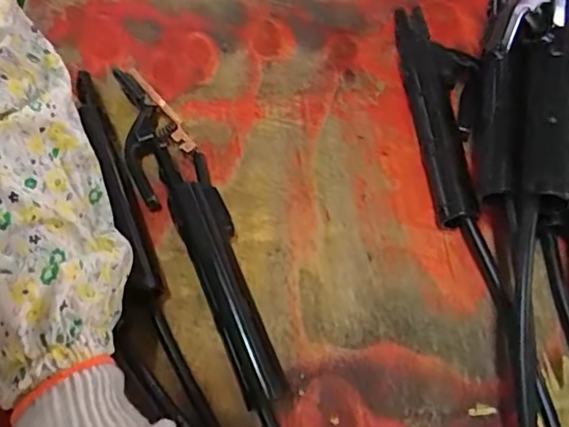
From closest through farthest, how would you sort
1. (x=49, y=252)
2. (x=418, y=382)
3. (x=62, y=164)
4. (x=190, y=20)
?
(x=49, y=252), (x=62, y=164), (x=418, y=382), (x=190, y=20)

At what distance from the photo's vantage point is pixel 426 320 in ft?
1.220

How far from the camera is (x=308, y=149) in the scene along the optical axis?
422 mm

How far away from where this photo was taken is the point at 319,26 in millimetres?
471

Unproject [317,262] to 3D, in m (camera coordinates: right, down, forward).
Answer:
(0.024, 0.035, 0.387)

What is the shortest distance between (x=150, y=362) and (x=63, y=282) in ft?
0.375

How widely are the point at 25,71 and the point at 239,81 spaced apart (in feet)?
0.605

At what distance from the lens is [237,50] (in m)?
0.456

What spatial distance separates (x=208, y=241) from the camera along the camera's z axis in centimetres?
36.0

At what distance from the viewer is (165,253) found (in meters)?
0.383

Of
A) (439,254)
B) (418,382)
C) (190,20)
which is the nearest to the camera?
(418,382)

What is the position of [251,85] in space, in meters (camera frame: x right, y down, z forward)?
(-0.028, -0.106, 0.442)

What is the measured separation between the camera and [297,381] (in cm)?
35.3

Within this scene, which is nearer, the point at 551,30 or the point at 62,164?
the point at 62,164

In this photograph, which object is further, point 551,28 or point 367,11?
point 367,11

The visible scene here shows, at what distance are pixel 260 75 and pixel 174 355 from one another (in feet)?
0.774

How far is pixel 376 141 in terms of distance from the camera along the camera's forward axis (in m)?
0.424

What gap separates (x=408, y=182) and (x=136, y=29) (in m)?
0.270

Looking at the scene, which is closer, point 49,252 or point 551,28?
point 49,252

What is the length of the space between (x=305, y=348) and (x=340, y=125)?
177mm

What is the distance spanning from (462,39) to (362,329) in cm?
28.1

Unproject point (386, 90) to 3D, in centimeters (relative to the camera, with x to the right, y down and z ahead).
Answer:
(8.5, -10.2, 44.5)

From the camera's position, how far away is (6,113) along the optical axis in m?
0.270
